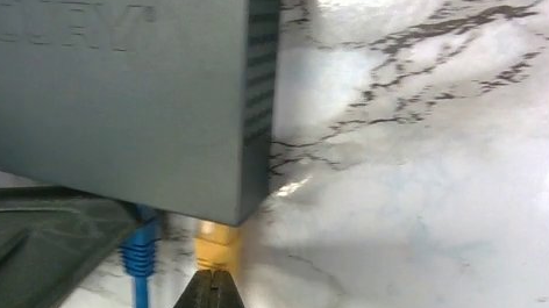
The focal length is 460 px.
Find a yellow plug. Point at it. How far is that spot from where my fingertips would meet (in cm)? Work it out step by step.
Where the fingertips would meet: pixel (213, 282), depth: about 14.9 cm
Yellow plug: pixel (218, 242), depth: about 15.1 cm
Ahead = object depth - fingertip depth = 15.1 - 14.9 = 0.2 cm
Right of the fingertips: about 0.1 cm
Down from the fingertips: about -1.3 cm
Distance = sqrt(ahead^2 + right^2 + down^2) = sqrt(0.2^2 + 0.1^2 + (-1.3)^2) = 1.3 cm
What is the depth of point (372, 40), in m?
0.114
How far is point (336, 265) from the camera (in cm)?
14.6
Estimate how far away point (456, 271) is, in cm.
12.7
